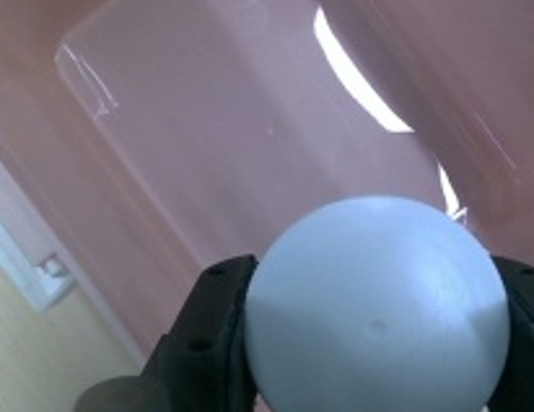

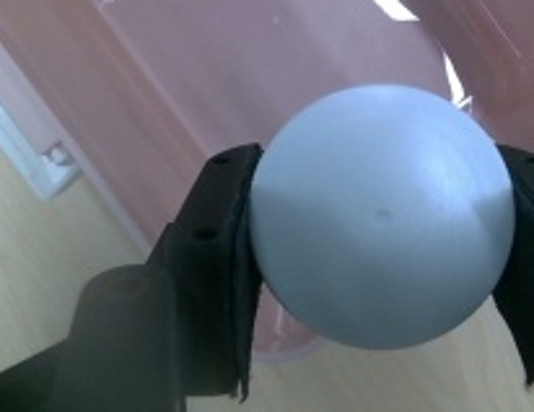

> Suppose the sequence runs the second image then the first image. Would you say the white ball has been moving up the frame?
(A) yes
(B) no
B
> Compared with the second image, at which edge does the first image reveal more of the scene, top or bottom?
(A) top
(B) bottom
A
